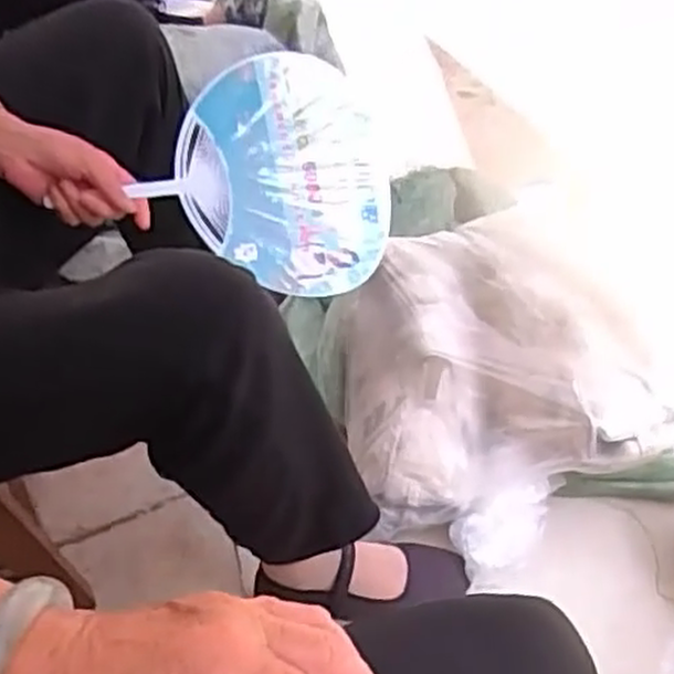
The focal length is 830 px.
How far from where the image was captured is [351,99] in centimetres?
87.7

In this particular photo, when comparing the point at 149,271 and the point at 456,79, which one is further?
the point at 456,79

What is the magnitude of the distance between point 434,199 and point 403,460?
1.861 feet

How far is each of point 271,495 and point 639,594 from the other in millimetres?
486

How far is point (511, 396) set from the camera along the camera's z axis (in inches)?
34.62

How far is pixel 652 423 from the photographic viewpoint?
81.5 centimetres

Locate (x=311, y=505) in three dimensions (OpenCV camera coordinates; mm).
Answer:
(-20, 141, 685)

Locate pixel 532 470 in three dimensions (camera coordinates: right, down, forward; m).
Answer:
(0.209, 0.142, 0.858)

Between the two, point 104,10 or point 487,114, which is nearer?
point 104,10

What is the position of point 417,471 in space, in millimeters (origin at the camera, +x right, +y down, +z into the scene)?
(86, 143, 864)

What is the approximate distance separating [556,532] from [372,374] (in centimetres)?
28.9

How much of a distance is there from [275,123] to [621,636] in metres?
0.66

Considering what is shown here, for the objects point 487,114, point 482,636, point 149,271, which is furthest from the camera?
point 487,114

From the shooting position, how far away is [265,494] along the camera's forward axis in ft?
2.15

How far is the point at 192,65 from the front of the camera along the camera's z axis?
1.63m

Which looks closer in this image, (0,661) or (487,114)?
(0,661)

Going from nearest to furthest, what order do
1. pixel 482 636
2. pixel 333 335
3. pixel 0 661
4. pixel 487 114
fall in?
pixel 0 661
pixel 482 636
pixel 333 335
pixel 487 114

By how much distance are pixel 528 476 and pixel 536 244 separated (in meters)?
0.26

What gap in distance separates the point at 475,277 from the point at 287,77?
290 millimetres

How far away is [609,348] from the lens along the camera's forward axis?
0.85 metres

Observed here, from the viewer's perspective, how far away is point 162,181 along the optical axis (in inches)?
32.79

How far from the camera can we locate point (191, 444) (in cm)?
63.0

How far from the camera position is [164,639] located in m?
0.27
